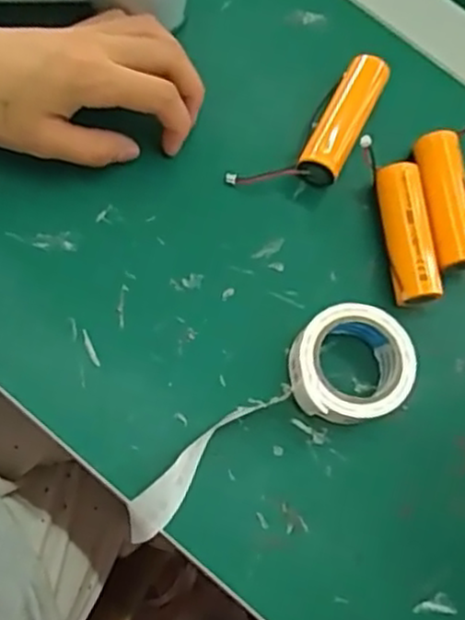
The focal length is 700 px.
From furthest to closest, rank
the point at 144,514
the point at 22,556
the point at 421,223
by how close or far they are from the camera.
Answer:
the point at 22,556, the point at 421,223, the point at 144,514

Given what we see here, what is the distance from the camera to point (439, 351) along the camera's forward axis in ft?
1.23

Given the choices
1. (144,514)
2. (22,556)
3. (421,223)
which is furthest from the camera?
(22,556)

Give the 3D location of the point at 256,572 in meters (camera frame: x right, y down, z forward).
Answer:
(0.010, 0.123, 0.324)

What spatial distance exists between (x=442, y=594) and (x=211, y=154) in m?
0.25

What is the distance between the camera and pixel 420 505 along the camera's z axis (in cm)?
35.2

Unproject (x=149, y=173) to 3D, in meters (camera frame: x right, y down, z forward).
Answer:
(-0.045, -0.072, 0.376)

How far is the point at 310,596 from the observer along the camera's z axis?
1.072 feet

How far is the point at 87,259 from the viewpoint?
0.36 meters

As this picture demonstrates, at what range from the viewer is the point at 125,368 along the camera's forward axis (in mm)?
343

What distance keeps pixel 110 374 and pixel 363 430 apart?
0.421ft

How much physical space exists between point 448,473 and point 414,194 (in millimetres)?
140

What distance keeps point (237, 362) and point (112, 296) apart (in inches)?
2.80

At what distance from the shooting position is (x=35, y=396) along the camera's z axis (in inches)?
12.98

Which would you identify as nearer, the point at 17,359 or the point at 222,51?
the point at 17,359

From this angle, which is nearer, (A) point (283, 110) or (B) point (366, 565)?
(B) point (366, 565)

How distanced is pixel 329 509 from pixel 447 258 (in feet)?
0.45

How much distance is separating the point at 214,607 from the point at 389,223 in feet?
2.19

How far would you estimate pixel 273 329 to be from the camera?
364 millimetres

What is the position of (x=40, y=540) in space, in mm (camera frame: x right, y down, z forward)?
(-137, 165, 475)

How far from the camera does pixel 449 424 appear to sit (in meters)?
0.37

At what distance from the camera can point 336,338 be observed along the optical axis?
1.212 ft
